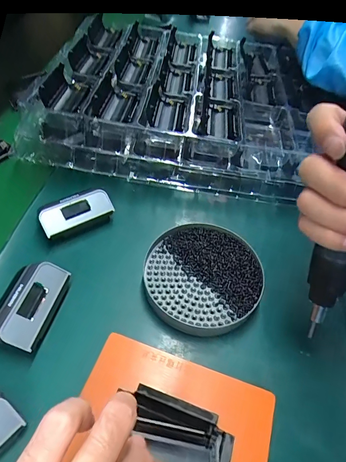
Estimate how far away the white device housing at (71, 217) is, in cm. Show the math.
Edges: (41, 228), (109, 197)
Actual size ≈ 8.0 cm
Size in the image = √((109 - 41)² + (228 - 197)²) = 75 px
Focal length ≈ 320 px
Depth = focal length · actual size / size in the image = 320 · 8.0 / 75 = 34.1 cm
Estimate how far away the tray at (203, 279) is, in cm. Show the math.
Edges: (142, 279), (264, 279)
Actual size ≈ 12.0 cm
Size in the image = 264 - 142 = 122 px
Depth = focal length · actual size / size in the image = 320 · 12.0 / 122 = 31.5 cm
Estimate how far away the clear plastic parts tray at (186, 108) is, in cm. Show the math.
Edges: (21, 94), (310, 147)
Actual size ≈ 42.2 cm
Size in the image = √((310 - 21)² + (147 - 94)²) = 294 px
Depth = focal length · actual size / size in the image = 320 · 42.2 / 294 = 45.9 cm
